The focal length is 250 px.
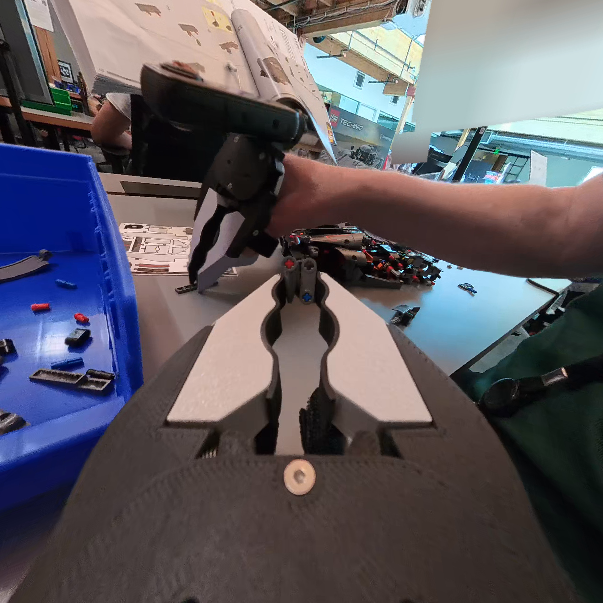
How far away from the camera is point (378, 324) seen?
0.094 meters

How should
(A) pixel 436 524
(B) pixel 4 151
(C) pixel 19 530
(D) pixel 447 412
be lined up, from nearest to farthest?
(A) pixel 436 524 < (D) pixel 447 412 < (C) pixel 19 530 < (B) pixel 4 151

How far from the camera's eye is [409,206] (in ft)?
0.878

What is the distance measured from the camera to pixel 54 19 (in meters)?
3.170

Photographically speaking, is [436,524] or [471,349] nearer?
[436,524]

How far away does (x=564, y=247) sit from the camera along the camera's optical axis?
25.9cm

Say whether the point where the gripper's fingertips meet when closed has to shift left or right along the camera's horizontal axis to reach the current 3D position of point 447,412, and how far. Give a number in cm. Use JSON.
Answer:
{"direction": "right", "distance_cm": 3.7}

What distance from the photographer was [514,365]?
0.794 feet

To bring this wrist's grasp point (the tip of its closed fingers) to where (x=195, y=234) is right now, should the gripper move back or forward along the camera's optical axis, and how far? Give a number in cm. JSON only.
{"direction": "forward", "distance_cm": 11.5}

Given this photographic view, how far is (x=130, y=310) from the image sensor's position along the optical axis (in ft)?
0.307

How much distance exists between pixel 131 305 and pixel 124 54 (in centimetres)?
38.3

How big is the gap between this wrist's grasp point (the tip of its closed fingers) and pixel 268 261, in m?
0.240

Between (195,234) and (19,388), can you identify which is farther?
(195,234)

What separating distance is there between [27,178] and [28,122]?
1454 millimetres

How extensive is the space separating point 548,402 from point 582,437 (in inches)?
1.19

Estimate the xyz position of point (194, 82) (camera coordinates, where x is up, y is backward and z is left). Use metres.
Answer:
(0.135, -0.155, 0.066)

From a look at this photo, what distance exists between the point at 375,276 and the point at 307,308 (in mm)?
165

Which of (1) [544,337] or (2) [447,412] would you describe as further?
(1) [544,337]

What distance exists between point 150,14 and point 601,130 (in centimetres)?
687.0

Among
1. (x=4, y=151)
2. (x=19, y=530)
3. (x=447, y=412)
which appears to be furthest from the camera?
(x=4, y=151)

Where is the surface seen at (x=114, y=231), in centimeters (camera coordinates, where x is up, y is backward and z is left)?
(3.7, -13.4, 9.9)

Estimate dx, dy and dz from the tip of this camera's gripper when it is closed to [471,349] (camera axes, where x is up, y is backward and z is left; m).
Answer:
(-0.073, -0.152, -0.203)

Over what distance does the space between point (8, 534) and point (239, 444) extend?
0.451 ft

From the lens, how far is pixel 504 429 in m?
0.208

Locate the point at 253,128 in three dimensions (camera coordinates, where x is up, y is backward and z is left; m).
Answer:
(0.131, -0.193, 0.036)

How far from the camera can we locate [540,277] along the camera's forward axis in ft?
0.971

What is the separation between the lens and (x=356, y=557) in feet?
0.131
